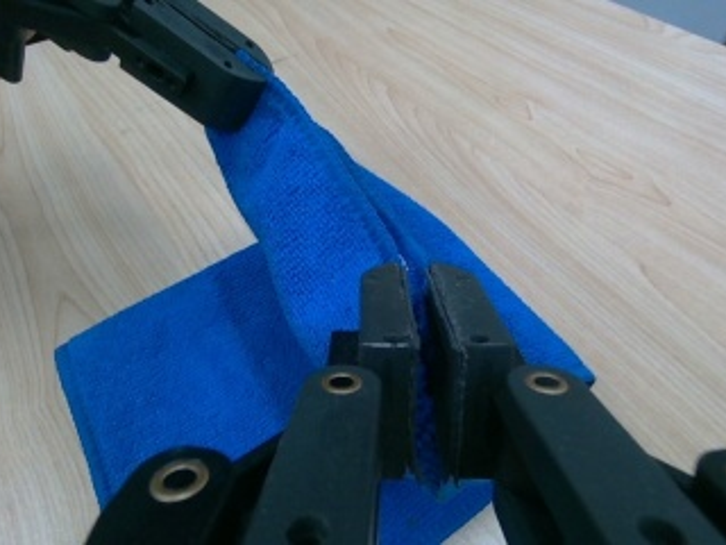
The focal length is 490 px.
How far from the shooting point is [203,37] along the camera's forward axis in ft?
0.472

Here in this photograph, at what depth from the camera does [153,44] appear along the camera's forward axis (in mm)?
140

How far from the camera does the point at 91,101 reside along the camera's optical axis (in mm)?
344

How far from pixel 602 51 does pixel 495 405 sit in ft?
1.265

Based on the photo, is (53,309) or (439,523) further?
(53,309)

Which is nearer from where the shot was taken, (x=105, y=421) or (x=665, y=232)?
(x=105, y=421)

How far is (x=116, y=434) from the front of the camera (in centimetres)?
18.1

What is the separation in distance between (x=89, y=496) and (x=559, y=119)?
31.8cm

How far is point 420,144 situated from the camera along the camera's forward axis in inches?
11.86

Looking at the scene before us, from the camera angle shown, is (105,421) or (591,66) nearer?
(105,421)

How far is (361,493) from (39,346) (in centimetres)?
22.3

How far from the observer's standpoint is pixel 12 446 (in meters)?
0.192

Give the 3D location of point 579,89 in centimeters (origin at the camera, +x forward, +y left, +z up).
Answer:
(33.5, -14.9, 12.6)

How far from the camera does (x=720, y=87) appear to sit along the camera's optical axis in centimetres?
33.1

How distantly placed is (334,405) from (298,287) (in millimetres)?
62

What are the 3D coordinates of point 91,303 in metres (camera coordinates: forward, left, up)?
(0.234, 0.128, -0.014)

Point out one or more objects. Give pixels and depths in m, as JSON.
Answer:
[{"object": "cloth", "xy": [311, 214], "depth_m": 0.131}]

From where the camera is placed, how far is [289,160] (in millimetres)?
147
